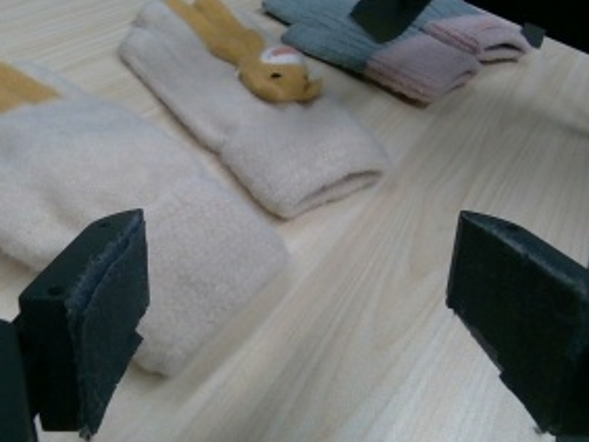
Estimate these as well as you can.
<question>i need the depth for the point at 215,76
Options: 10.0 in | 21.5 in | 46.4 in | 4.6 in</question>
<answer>10.0 in</answer>
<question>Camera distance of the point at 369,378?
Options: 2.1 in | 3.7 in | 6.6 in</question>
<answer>6.6 in</answer>
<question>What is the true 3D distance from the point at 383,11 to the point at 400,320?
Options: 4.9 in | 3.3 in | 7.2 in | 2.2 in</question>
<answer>4.9 in</answer>
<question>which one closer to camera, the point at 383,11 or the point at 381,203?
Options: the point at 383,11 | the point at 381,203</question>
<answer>the point at 383,11</answer>
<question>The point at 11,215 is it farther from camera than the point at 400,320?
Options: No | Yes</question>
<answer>No</answer>
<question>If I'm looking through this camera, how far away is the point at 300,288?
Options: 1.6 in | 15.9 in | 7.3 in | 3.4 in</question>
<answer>7.3 in</answer>
